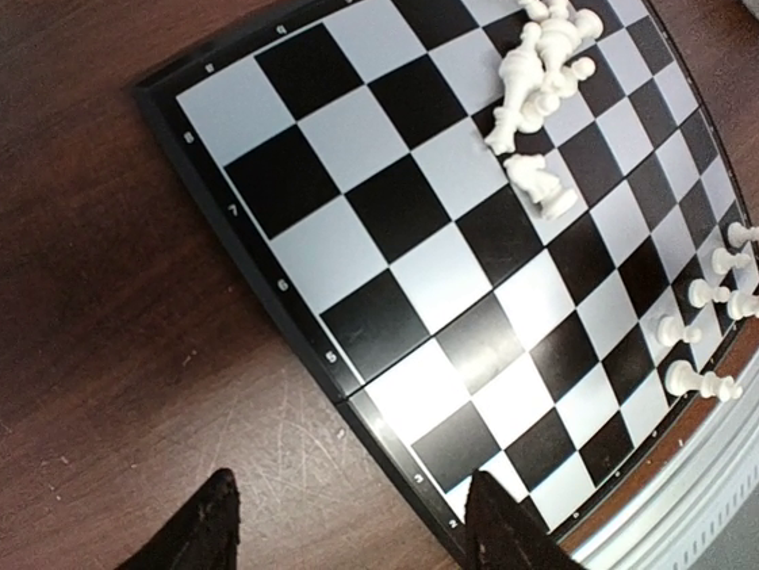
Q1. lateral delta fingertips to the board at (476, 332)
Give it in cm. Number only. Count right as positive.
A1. 4.9

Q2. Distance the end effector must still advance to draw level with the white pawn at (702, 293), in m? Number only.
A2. 0.112

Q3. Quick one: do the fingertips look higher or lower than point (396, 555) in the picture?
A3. higher

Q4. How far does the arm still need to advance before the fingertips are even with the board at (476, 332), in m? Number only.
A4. 0.085

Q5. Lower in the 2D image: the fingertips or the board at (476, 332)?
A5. the fingertips

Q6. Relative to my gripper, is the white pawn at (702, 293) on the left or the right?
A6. right

